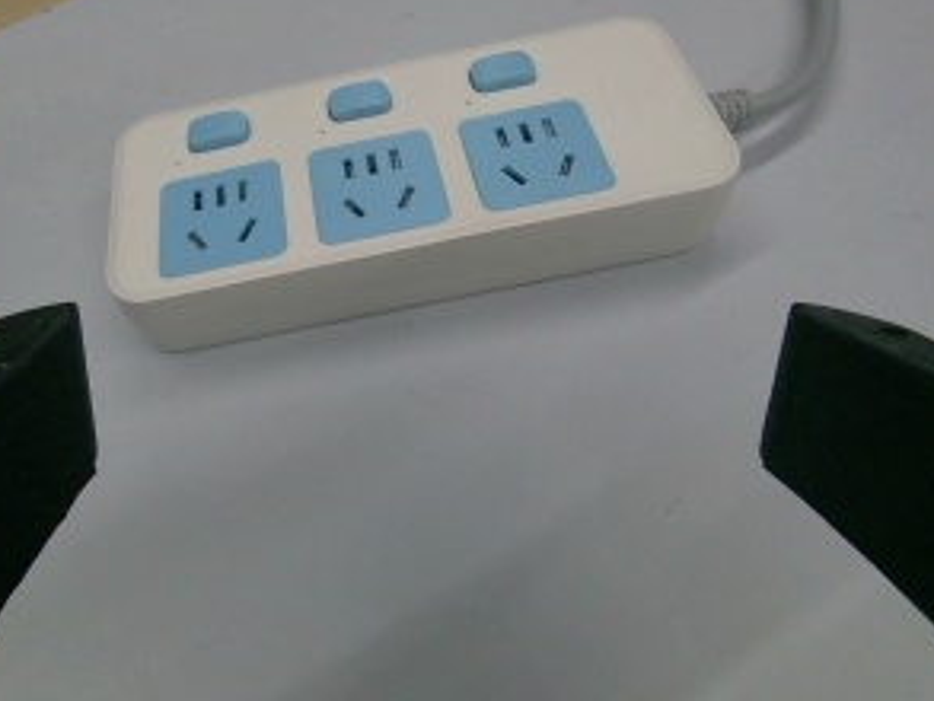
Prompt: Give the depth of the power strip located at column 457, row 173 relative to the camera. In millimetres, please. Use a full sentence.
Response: Along the camera's viewing axis, the power strip located at column 457, row 173 is 182 mm out.

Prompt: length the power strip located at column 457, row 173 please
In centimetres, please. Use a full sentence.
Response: From one end to the other, the power strip located at column 457, row 173 is roughly 16.4 cm.

